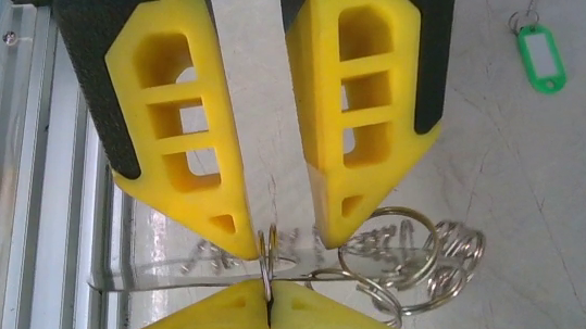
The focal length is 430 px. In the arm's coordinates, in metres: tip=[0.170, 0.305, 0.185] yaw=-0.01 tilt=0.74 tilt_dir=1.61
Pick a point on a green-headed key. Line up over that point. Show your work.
Green-headed key: at (539, 58)
Going straight down, the gripper lands at: (281, 281)
Error right in the image ≈ 0.172 m
Error up in the image ≈ 0.139 m
Image right, in the arm's axes = (cos(yaw), sin(yaw)) = (cos(-0.01), sin(-0.01)) = (1.000, -0.010)
Image up, in the arm's axes = (-sin(yaw), cos(yaw)) = (0.010, 1.000)
Move = error right × image right + error up × image up = 0.172 × (1.000, -0.010) + 0.139 × (0.010, 1.000) = (0.173, 0.137) m
New position = tip + move = (0.170, 0.305) + (0.173, 0.137) = (0.343, 0.442) m
Length of the move = √(0.173² + 0.137²) = 0.221 m
Lined up already (within 0.02 m)? 0.221 ≥ 0.02, so no
